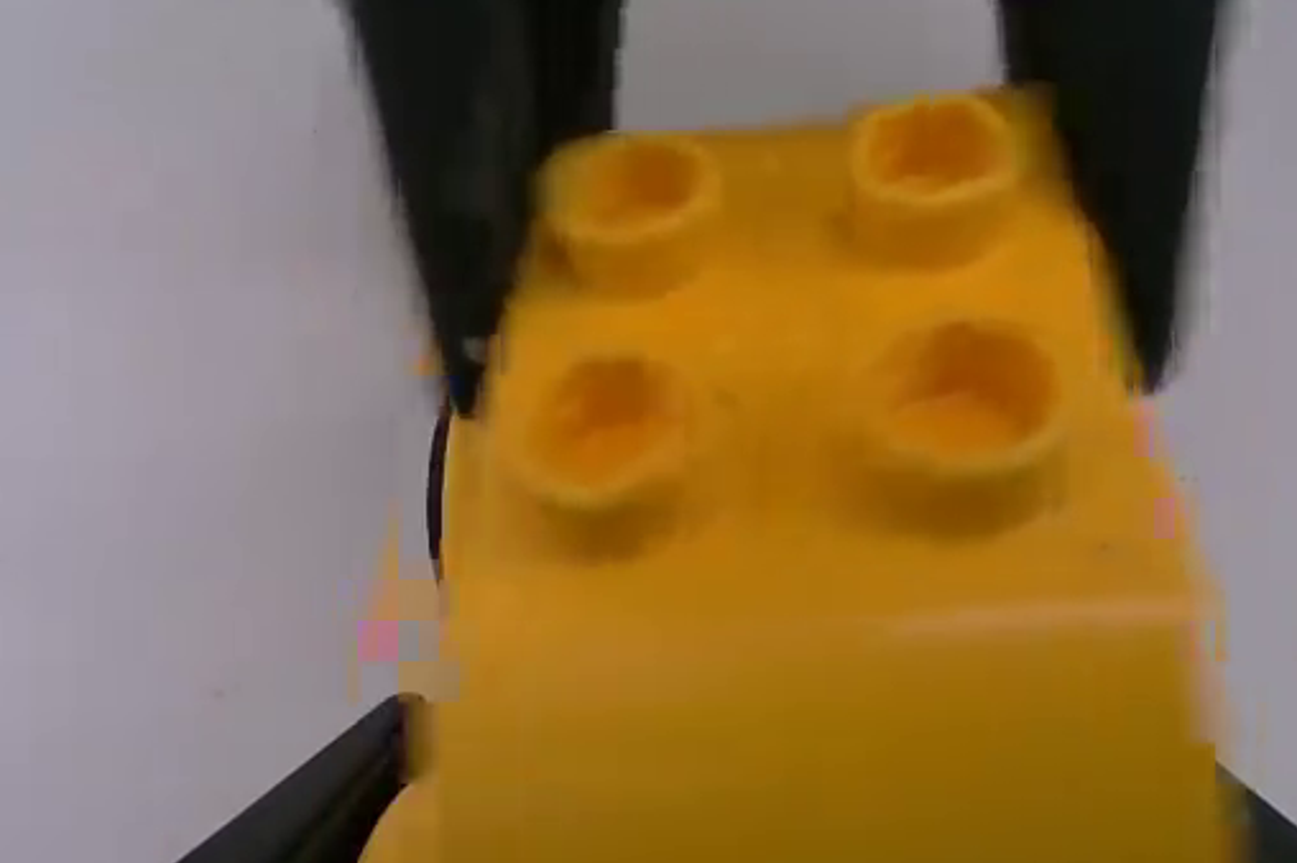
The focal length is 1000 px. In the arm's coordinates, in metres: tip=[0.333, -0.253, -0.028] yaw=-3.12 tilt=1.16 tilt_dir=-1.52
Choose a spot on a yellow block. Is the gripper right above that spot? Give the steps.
Yellow block: at (823, 629)
Going straight down, the gripper lands at: (752, 746)
Offset right in the image ≈ 0.007 m
Offset up in the image ≈ -0.014 m, ignoring height (the point only appears above the landing spot because of the viewpoint)
Image right, in the arm's axes = (cos(yaw), sin(yaw)) = (cos(-3.12), sin(-3.12)) = (-1.000, -0.022)
Image up, in the arm's axes = (-sin(yaw), cos(yaw)) = (0.022, -1.000)
Move = offset right * image right + offset up * image up = 0.007 * (-1.000, -0.022) + (-0.014) * (0.022, -1.000) = (-0.007, 0.014) m
New position = tip + move = (0.333, -0.253) + (-0.007, 0.014) = (0.326, -0.239) m
Length of the move = sqrt((-0.007)^2 + 0.014^2) = 0.016 m
Lined up (within 0.02 m)? 0.016 < 0.02, so yes
